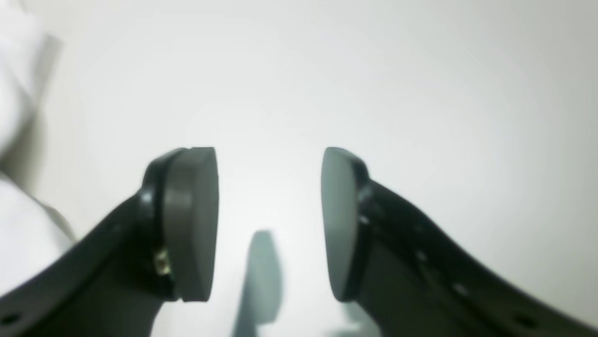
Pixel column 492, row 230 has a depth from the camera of 7.6 inches.
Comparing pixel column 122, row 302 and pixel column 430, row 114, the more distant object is pixel column 430, row 114.
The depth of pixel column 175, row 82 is 8.9 inches.
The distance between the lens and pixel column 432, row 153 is 8.3 inches.
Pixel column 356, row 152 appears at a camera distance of 8.3 inches.
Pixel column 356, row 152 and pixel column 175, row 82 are 4.7 inches apart.
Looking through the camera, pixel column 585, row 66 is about 9.1 inches away.
